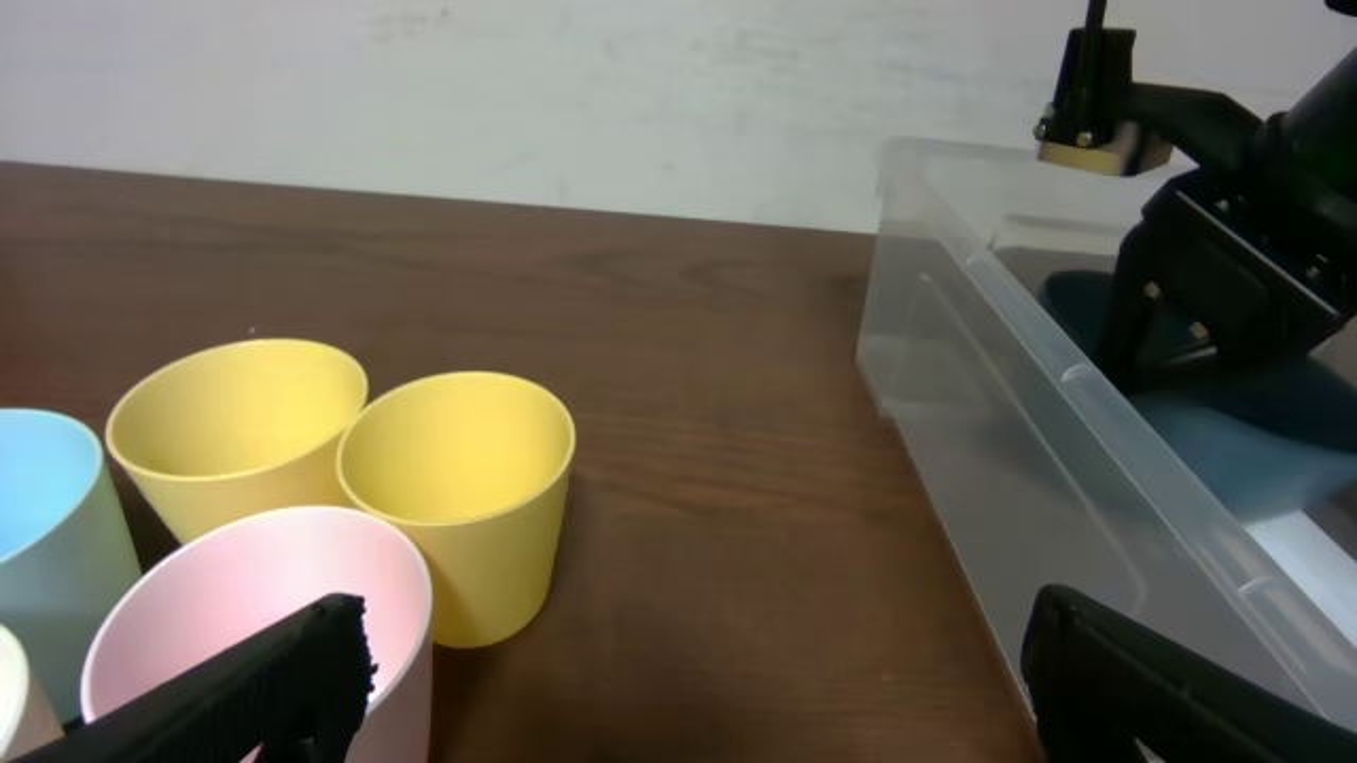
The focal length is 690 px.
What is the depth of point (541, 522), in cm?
23.3
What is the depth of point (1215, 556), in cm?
15.9
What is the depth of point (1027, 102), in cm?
55.8
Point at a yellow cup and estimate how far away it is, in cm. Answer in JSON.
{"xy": [459, 446], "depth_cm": 27.4}
